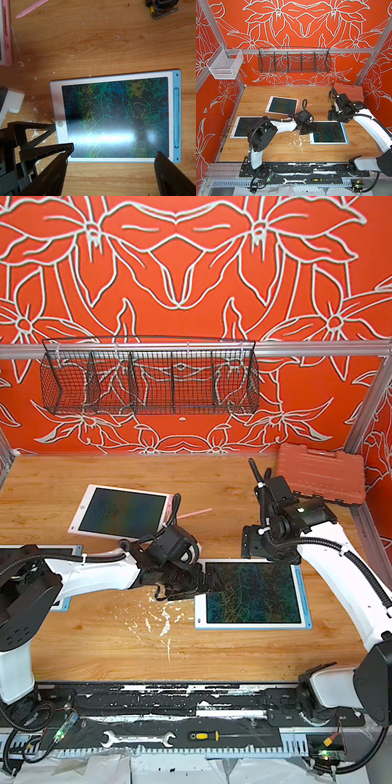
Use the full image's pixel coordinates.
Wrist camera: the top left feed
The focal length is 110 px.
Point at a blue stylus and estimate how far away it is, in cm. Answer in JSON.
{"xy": [176, 117], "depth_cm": 23.2}
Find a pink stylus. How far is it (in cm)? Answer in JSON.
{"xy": [30, 8], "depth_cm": 24.1}
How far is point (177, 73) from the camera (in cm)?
22.2
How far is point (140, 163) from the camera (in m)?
0.26
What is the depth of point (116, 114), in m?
0.25
